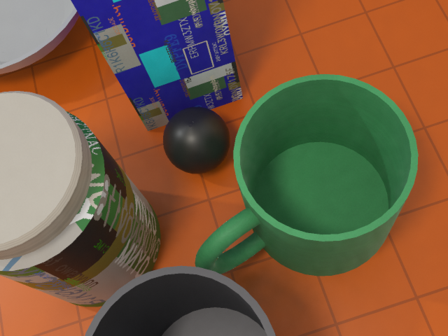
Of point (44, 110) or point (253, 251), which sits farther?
point (253, 251)

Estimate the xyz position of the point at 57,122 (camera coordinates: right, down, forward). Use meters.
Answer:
(-0.067, -0.018, 0.224)

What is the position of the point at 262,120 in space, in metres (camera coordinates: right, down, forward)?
(0.019, -0.024, 0.283)

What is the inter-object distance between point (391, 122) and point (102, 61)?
208 mm

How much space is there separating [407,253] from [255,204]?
110mm

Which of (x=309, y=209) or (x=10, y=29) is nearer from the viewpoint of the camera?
(x=309, y=209)

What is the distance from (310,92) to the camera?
0.283 metres

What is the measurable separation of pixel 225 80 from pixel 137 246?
0.373 feet

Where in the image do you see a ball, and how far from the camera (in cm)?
(196, 140), 31.1 cm

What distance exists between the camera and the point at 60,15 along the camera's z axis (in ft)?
1.313

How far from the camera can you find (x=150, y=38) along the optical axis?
0.917 feet

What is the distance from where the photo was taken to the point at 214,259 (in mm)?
264

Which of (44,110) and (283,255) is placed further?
(283,255)

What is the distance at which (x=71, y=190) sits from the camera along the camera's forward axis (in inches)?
8.40

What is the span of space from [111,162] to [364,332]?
0.161 meters

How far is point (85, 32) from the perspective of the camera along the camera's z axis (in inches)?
15.64

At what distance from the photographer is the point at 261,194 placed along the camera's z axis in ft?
1.083

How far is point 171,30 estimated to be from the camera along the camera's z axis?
27.9 cm
